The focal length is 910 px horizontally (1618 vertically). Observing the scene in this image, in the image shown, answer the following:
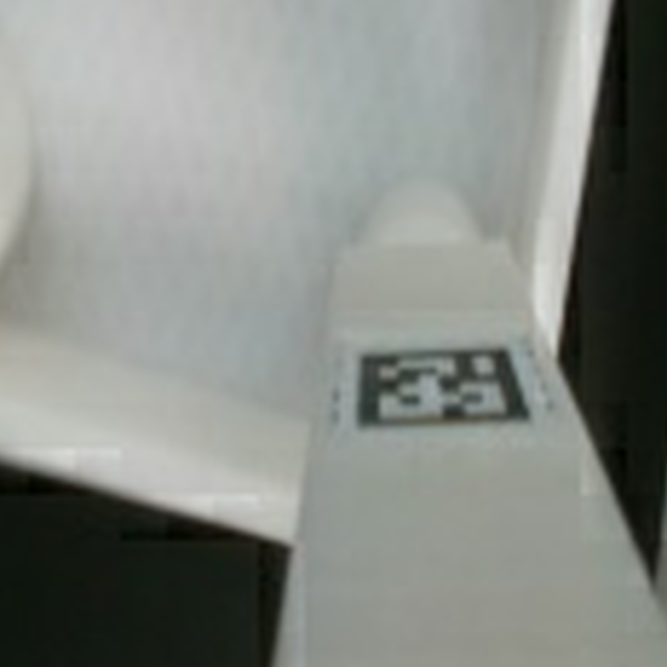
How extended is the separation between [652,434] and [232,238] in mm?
99

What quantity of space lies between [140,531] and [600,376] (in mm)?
109

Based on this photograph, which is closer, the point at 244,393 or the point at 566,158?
the point at 566,158

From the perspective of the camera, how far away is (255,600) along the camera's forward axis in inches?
8.60

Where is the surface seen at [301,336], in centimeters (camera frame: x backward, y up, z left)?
(-20.6, 0.0, 0.7)

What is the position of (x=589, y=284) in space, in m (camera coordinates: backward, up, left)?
(-0.200, 0.006, -0.057)

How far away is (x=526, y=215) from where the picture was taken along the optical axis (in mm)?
180

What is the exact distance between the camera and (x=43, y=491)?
21.9 centimetres

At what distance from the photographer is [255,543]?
21.6 centimetres

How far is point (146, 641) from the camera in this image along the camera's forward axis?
0.222 metres

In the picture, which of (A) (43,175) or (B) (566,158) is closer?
(B) (566,158)

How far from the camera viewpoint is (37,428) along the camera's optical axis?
7.25 inches

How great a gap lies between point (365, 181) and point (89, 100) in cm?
6.0

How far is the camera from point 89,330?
210 mm

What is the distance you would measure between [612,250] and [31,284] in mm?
130

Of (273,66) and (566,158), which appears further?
(273,66)

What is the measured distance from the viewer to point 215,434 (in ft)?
0.634

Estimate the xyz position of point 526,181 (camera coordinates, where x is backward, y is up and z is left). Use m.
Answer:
(-0.190, 0.018, -0.041)

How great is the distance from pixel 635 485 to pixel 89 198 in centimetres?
12.9

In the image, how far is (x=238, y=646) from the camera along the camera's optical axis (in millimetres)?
221

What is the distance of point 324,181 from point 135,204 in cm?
4.2
